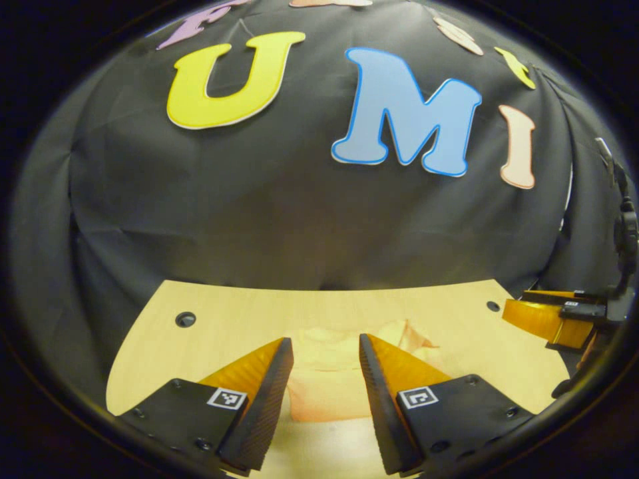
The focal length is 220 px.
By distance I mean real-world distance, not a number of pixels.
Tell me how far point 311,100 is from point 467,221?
0.54 metres

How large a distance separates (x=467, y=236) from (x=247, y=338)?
666mm

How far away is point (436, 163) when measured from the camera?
0.42 metres

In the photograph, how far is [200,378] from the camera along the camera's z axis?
10.10 inches

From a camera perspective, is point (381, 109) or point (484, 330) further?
point (484, 330)

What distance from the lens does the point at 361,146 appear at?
1.296ft

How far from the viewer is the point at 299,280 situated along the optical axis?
0.54 metres

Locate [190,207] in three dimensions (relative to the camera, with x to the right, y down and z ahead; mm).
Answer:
(-304, -87, 426)

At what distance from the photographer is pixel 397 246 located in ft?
1.71

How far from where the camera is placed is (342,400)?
0.830 feet

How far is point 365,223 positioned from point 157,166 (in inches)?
21.25

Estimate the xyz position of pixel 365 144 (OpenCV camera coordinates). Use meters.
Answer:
(0.094, -0.228, 0.393)

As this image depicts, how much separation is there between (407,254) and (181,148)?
25.53 inches

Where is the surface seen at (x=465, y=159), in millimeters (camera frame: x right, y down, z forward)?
(379, -238, 416)

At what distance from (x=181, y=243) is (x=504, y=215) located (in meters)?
0.99

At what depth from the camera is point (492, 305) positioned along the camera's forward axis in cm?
47.7

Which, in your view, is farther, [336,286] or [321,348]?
[336,286]

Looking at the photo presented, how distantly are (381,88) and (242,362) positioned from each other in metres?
0.54

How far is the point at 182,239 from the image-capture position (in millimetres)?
458

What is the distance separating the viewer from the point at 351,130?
0.38 meters

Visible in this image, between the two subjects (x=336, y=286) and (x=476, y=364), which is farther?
(x=336, y=286)
